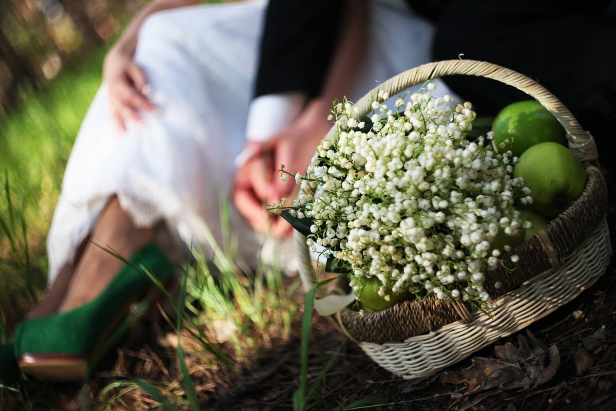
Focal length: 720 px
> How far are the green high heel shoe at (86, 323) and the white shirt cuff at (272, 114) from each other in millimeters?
About 384 mm.
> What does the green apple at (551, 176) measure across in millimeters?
69 mm, roughly.
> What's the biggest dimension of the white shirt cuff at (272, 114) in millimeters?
Approximately 100 mm.
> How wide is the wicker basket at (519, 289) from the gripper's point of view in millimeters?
Best guess: 301 mm.
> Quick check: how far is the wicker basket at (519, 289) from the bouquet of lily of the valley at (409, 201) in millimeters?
That's roughly 154 mm.
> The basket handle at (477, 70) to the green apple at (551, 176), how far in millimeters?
Roughly 126 mm in a straight line.
